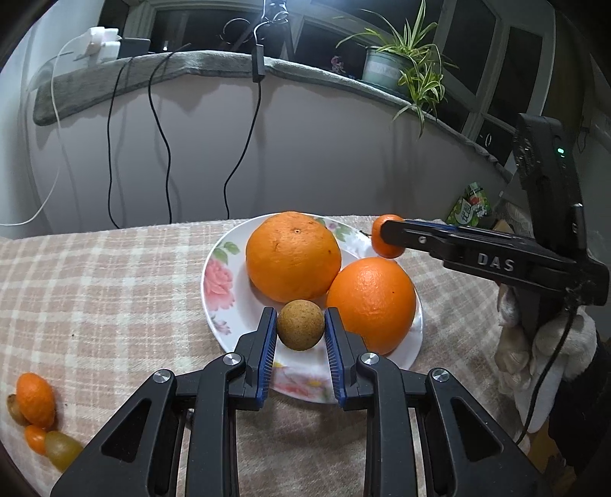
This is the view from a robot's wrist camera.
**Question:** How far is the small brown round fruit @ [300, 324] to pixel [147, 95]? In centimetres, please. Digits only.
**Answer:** 38.9

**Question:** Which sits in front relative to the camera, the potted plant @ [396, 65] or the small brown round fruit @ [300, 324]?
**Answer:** small brown round fruit

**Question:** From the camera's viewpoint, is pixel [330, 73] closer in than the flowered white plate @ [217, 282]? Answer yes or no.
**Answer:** No.

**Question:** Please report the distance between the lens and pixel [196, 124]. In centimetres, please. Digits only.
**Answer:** 31.3

